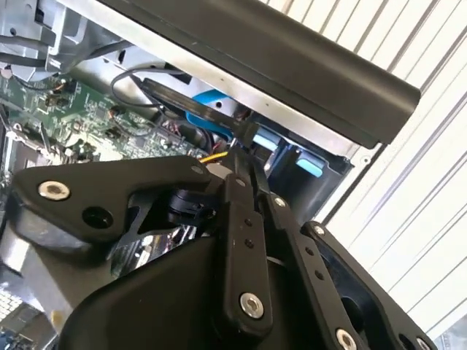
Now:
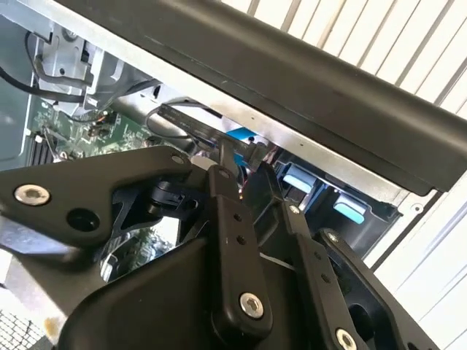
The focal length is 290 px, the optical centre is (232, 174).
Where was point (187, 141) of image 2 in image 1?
[153, 110]
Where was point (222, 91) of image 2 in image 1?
[192, 53]
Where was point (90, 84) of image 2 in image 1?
[51, 44]
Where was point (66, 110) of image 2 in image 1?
[21, 75]
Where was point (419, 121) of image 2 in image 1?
[369, 82]
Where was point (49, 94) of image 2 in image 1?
[4, 56]
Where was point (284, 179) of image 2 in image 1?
[254, 139]
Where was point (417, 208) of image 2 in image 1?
[365, 160]
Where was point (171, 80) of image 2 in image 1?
[142, 41]
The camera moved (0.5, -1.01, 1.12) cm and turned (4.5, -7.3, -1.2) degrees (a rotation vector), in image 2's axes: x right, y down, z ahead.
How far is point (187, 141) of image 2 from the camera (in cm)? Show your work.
Match in image 1: (153, 110)
Lens distortion: small
Without the rotation = (153, 110) rotated by (-4.5, 7.3, 1.2) degrees = (193, 134)
Parallax in y = 134 - 141 = -7 px, too small to triangulate
Estimated depth ≈ 33.0 cm
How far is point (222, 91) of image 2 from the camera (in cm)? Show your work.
Match in image 1: (192, 53)
Lens distortion: small
Without the rotation = (192, 53) rotated by (-4.5, 7.3, 1.2) degrees = (232, 79)
Parallax in y = 79 - 91 = -12 px
Pixels from centre = 79 - 174 = -95 px
Depth = (focal length * move down - pixels from centre * move ahead) / parallax = (290 * (-1.01) - (-95) * 1.12) / (-12) = (-292.9 - (-106.4)) / (-12) = -186.5 / (-12) = 15.5 cm
